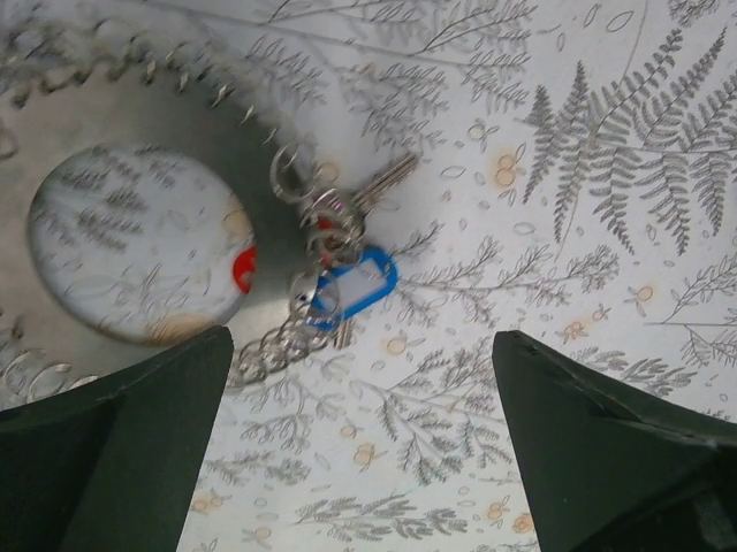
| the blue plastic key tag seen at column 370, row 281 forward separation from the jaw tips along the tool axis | 4.6 cm |
